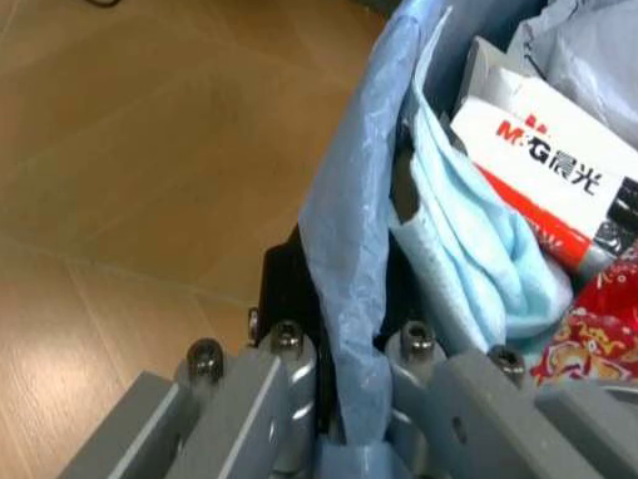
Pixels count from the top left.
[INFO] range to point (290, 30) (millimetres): 881
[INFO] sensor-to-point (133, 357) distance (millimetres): 613
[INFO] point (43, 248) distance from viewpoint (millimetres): 612
